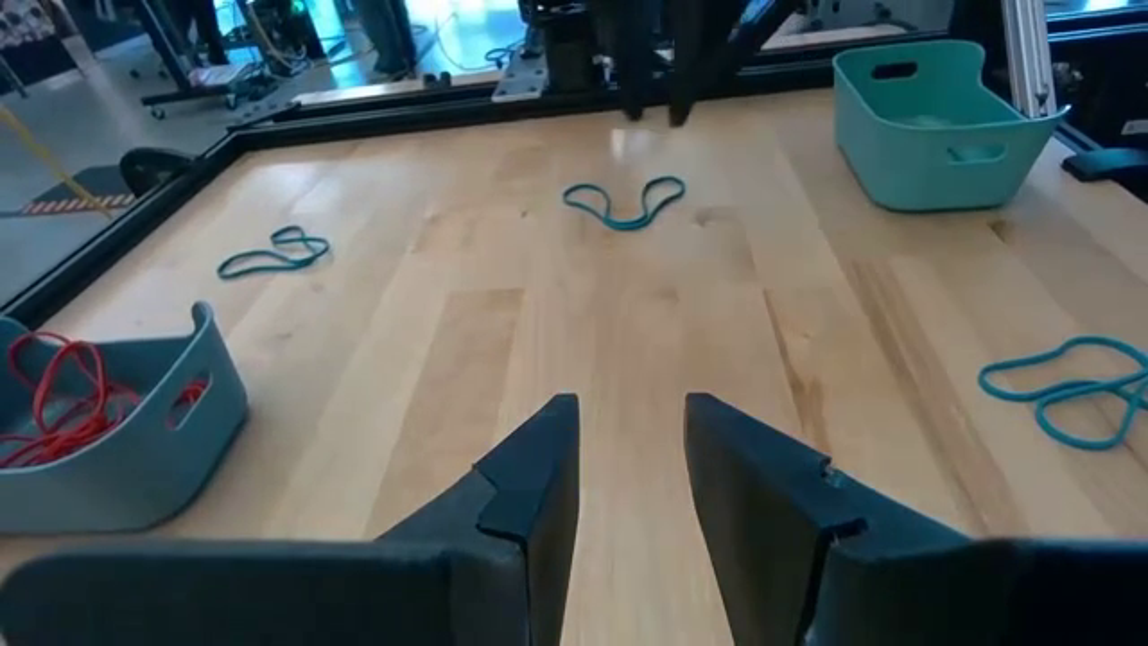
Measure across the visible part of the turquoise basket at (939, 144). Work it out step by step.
True span ≈ 13.3 cm
Edges: (834, 126), (1055, 126)
Span in the image = 1055 - 834 = 221 px
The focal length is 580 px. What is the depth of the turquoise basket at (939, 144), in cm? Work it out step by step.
Depth = focal length · true span / span in the image = 580 · 13.3 / 221 = 34.9 cm
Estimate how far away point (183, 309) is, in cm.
39.7
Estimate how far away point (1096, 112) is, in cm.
53.2
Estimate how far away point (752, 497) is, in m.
0.076
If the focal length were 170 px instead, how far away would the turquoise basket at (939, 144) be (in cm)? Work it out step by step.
Depth = focal length · true span / span in the image = 170 · 13.3 / 221 = 10.2 cm
